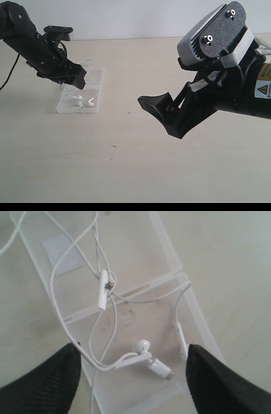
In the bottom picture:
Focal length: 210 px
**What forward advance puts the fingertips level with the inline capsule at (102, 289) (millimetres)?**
49 millimetres forward.

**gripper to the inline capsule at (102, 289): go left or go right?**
Hmm, left.

